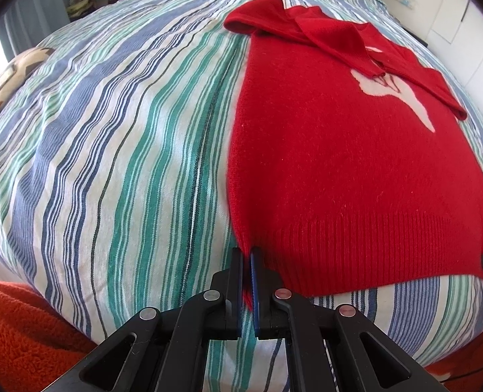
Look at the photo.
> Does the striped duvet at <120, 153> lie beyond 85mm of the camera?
Yes
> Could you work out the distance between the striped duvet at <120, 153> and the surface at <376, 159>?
~17.8cm
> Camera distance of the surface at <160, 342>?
~5.9cm
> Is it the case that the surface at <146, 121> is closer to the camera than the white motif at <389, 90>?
Yes
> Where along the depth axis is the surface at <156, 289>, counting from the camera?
~9.7cm
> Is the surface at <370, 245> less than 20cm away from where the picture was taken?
Yes
